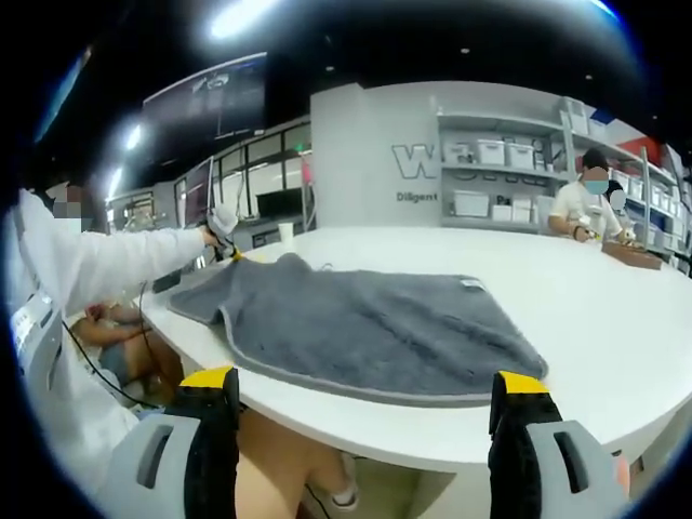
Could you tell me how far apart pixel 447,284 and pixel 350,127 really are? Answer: About 293.5 centimetres
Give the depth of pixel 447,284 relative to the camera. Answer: About 41.6 centimetres
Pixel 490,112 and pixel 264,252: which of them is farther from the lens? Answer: Pixel 490,112
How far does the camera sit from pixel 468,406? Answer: About 16.0 centimetres
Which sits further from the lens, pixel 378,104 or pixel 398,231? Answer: Pixel 378,104
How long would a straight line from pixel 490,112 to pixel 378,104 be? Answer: About 148.3 centimetres
